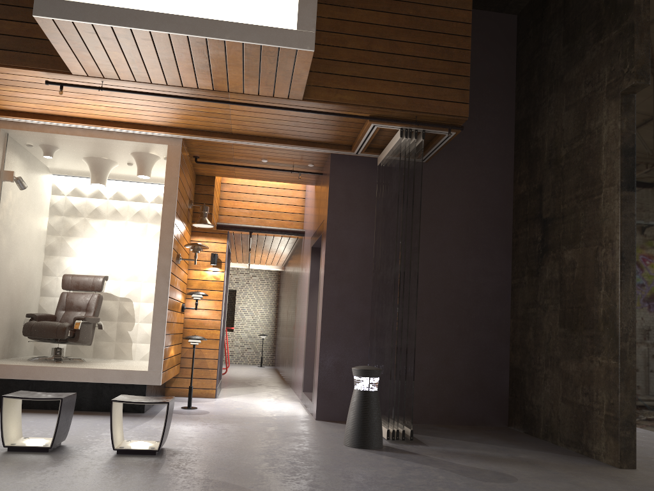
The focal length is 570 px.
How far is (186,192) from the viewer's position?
23.1ft

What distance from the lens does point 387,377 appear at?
5.33m

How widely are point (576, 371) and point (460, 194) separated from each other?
2.49 metres

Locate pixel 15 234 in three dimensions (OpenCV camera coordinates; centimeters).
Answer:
(-360, -45, 653)

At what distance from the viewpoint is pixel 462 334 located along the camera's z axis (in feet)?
21.7

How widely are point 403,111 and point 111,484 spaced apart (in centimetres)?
393

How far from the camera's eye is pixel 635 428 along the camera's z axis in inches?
184

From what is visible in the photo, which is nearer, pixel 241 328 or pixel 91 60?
pixel 91 60

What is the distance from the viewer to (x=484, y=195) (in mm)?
6829

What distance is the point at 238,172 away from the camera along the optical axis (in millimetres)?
7697

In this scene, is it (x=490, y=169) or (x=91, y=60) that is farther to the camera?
(x=490, y=169)

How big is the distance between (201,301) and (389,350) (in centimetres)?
339

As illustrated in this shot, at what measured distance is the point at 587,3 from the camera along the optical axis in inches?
219

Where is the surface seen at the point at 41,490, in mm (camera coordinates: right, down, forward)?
(-1597, 1213, 3168)

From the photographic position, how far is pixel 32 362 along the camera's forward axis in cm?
624

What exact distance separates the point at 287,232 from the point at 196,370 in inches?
107

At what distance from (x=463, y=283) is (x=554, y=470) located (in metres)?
2.69

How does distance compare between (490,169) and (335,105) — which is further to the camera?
(490,169)

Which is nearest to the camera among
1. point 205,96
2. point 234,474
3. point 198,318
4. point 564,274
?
point 234,474

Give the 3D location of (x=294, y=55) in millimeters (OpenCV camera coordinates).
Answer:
(-252, -1672, 4334)

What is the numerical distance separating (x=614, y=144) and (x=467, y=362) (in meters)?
2.85

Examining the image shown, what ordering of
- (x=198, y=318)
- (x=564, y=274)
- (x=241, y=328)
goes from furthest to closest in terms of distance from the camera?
(x=241, y=328) → (x=198, y=318) → (x=564, y=274)

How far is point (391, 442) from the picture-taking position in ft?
17.1
